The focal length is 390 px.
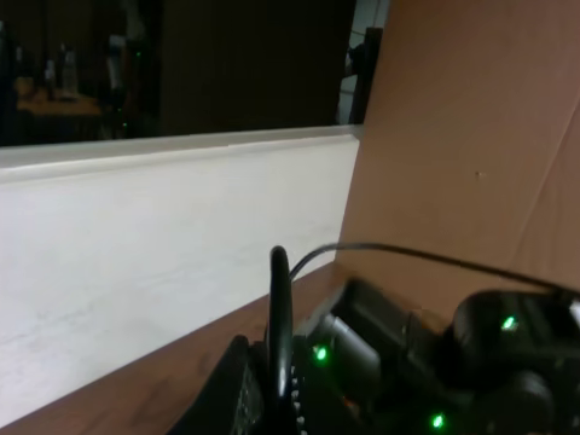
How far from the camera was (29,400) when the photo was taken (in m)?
0.536

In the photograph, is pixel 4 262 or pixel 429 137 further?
pixel 429 137

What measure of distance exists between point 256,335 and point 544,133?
68.5 cm

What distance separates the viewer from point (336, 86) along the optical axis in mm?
1065

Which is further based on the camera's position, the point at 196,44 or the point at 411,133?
the point at 411,133

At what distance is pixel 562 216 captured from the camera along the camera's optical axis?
78.1 cm

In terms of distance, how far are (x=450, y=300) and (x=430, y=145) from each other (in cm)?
37.0

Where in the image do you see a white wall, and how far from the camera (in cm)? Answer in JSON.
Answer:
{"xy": [62, 290], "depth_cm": 51.7}

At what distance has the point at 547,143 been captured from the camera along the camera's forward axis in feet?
2.530

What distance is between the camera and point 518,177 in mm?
813

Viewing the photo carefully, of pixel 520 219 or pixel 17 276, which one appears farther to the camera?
pixel 520 219

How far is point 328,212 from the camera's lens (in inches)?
40.25

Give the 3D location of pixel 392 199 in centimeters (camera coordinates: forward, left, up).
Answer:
(99.9, -25.4, 4.4)

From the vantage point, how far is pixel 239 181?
2.372 feet

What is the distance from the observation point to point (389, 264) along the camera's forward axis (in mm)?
1039

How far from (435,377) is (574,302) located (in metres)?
0.095

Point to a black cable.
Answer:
[277, 301]

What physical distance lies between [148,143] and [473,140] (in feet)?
2.169

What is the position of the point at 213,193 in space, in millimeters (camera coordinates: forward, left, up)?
(679, 134, 41)
